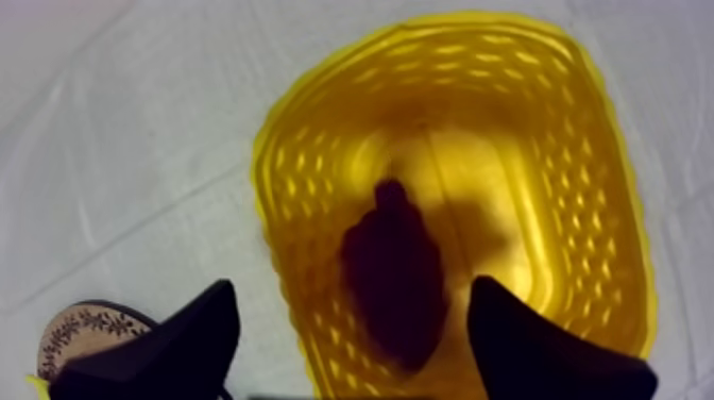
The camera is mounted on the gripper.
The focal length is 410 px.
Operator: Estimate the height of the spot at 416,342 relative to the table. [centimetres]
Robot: 2.1 cm
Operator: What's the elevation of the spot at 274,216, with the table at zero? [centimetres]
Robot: 10.5 cm
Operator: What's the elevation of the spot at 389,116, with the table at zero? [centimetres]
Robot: 1.5 cm
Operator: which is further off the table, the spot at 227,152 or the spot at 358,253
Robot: The spot at 358,253
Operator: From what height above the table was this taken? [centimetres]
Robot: 29.3 cm
